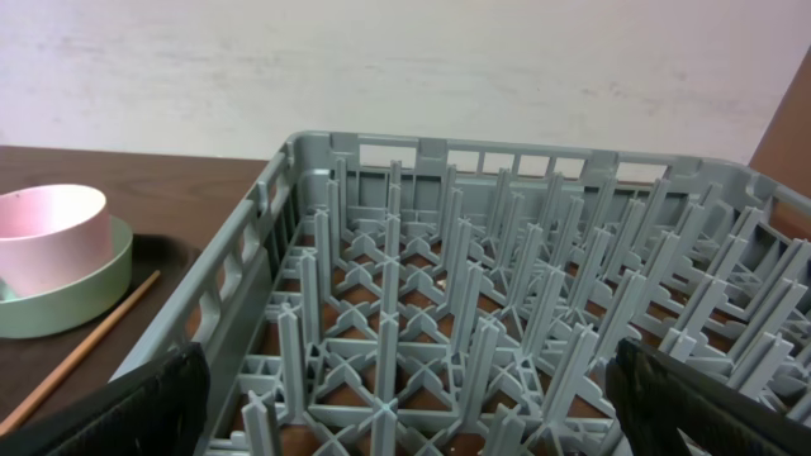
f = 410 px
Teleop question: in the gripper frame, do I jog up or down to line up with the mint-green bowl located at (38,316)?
down
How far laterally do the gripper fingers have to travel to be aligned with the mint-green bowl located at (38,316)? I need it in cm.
24.9 centimetres to the left
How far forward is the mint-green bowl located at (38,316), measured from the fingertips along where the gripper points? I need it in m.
0.154 metres
